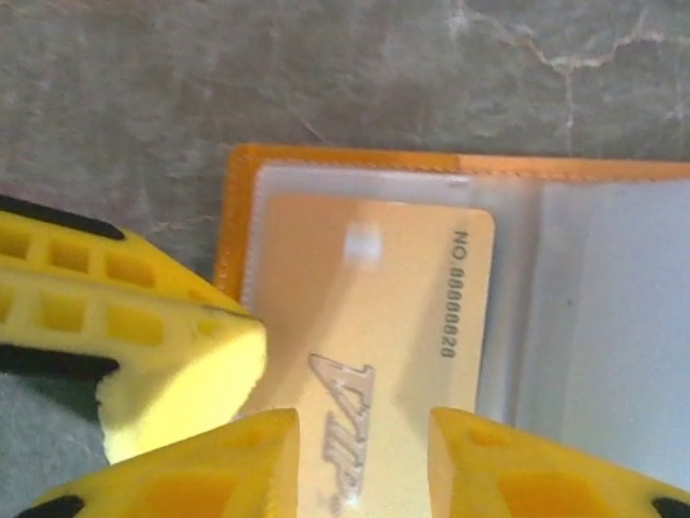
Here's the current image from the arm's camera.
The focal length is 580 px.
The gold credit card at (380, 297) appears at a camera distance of 12.2 cm.
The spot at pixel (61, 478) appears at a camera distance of 9.5 cm.
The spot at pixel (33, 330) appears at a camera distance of 9.2 cm.
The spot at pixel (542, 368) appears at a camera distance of 10.4 cm.
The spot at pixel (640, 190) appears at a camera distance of 10.0 cm.
